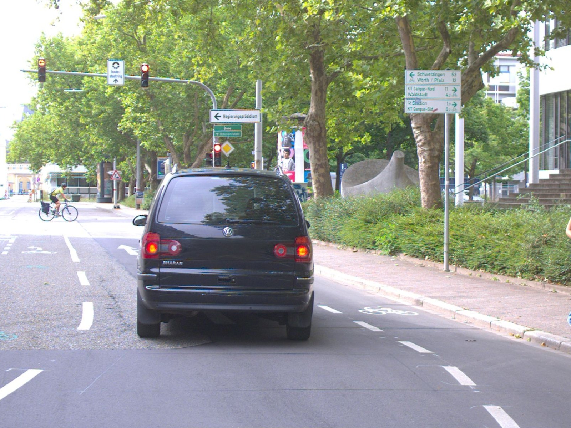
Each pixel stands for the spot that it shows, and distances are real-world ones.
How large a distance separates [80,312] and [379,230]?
13.0 meters

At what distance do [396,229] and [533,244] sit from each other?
21.4ft

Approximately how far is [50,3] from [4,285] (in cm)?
1747

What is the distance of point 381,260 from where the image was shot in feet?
79.9

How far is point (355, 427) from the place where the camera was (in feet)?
25.9

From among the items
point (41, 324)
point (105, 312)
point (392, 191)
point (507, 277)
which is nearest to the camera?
point (41, 324)

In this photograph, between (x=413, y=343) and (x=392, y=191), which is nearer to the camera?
(x=413, y=343)

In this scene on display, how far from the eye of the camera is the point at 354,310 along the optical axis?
15990mm

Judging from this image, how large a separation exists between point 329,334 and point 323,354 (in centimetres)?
184

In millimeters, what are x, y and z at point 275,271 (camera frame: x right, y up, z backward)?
(-91, -537, -11389)

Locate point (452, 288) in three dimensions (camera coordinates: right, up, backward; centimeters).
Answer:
(253, -113, -1864)

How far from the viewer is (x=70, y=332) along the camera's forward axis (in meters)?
12.7

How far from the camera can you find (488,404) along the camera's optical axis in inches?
356

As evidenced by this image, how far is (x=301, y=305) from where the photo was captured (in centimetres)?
1133

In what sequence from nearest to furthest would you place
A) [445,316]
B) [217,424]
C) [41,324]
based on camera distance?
[217,424] < [41,324] < [445,316]

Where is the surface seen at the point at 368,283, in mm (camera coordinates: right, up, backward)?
(1384, -1153, -20406)

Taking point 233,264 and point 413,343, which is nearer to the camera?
point 233,264

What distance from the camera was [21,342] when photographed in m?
11.7

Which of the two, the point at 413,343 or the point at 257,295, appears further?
the point at 413,343

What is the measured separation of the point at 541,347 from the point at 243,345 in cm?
320

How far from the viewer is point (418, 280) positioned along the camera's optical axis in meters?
20.2

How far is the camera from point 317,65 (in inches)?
1288

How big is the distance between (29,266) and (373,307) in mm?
8418
